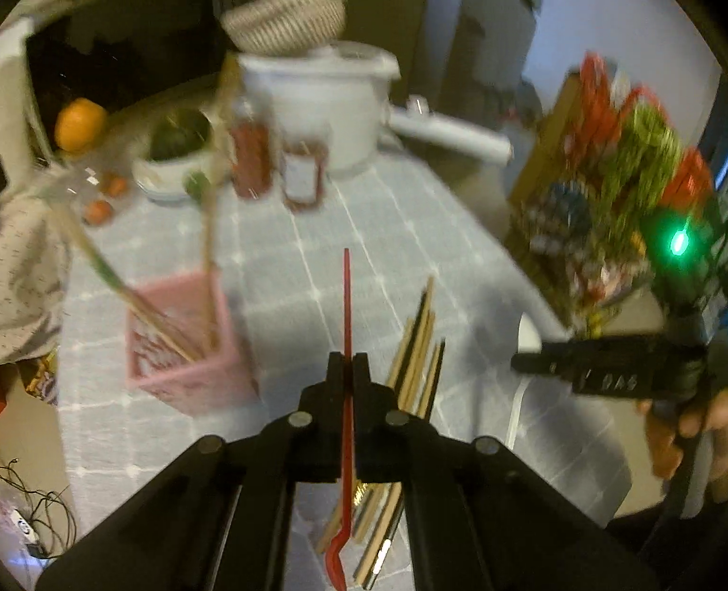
Operator: camera to point column 246, row 151 distance pls
(in centimetres)
Robot: About 30.3 cm.
Operator: camera to point column 393, row 142 distance pls
(in centimetres)
Robot: About 50.7 cm.
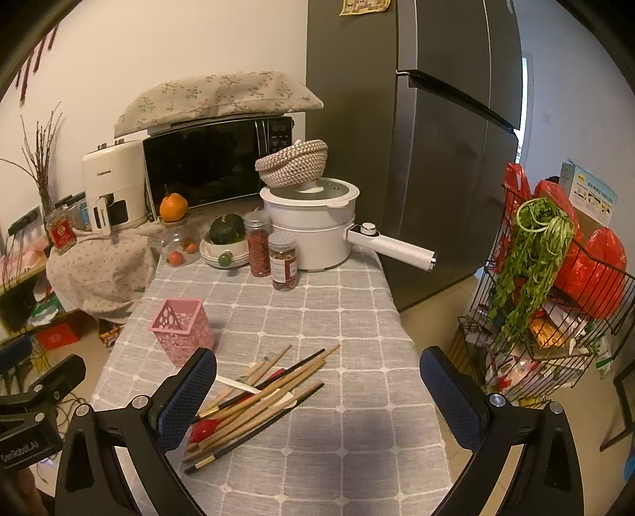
Operator: camera to point column 304, row 254 distance pls
(in centimetres)
Robot: About 54.8 cm.
Operator: camera to point column 235, row 77 distance pls
(in centimetres)
Robot: About 46.1 cm.
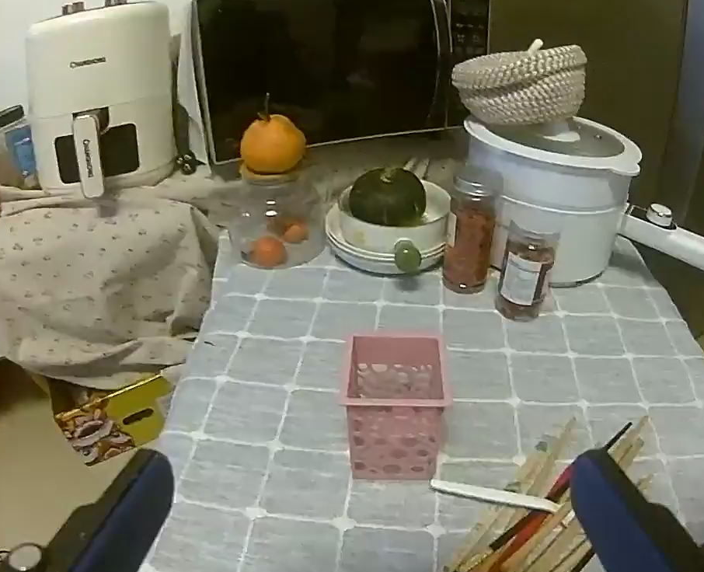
Operator: camera to point column 457, row 531 distance pls
(in centimetres)
Robot: About 32.3 cm.
Operator: camera to point column 615, row 166 distance pls
(in centimetres)
Robot: About 46.4 cm.
